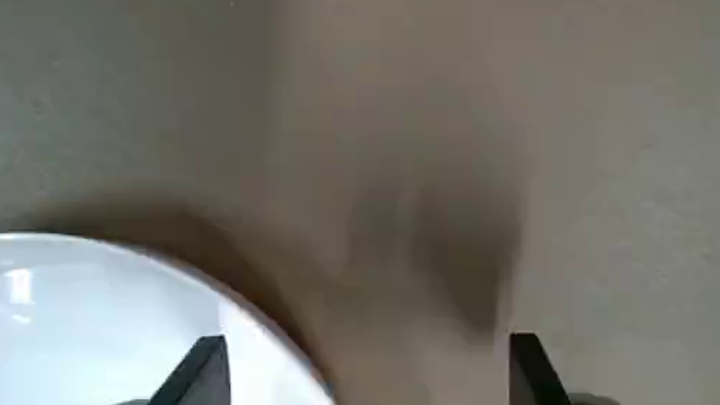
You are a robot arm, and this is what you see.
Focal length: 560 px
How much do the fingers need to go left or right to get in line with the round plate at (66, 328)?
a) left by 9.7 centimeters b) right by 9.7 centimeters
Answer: a
